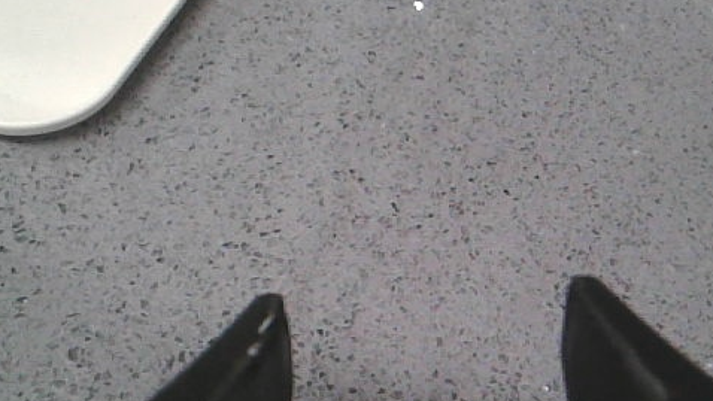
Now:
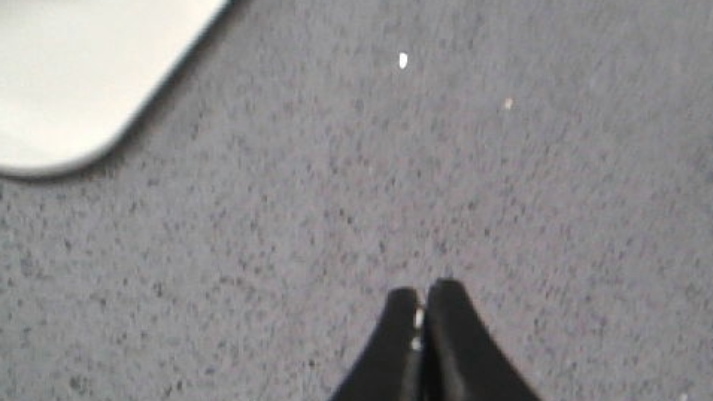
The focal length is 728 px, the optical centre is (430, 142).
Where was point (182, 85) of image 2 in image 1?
[182, 35]
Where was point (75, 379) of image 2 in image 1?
[72, 351]
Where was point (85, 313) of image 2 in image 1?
[82, 281]
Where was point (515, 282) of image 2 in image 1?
[535, 245]
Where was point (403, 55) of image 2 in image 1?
[418, 0]
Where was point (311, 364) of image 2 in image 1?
[319, 333]
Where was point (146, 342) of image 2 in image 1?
[147, 311]
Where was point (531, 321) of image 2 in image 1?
[552, 285]
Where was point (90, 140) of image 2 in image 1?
[83, 96]
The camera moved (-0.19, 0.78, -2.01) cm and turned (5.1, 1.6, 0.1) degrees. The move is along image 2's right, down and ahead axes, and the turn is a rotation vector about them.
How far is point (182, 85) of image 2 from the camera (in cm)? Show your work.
Same point in image 1: (182, 35)
Lens distortion: small
Corrected for the turn = (182, 35) rotated by (-5.1, -1.6, -0.1) degrees = (161, 100)
Disparity in x = 161 − 182 = -21 px
Pixels from centre = 161 − 430 = -269 px
Depth = (focal length × move right − pixels from centre × move ahead) ÷ disparity = (728 × (-0.19) − (-269) × (-2.01)) ÷ (-21) = (-138.32 − 540.69) ÷ (-21) = -679.01 ÷ (-21) = 32.3 cm
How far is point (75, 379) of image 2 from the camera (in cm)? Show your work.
Same point in image 1: (72, 351)
Lens distortion: small
Corrected for the turn = (72, 351) rotated by (-5.1, -1.6, -0.1) degrees = (35, 428)
Disparity in y = 428 − 379 = 49 px
Pixels from centre = 428 − 142 = 286 px
Depth = (focal length × move down − pixels from centre × move ahead) ÷ disparity = (728 × 0.78 − 286 × (-2.01)) ÷ 49 = (567.84 − (-574.86)) ÷ 49 = 1142.7 ÷ 49 = 23.3 cm
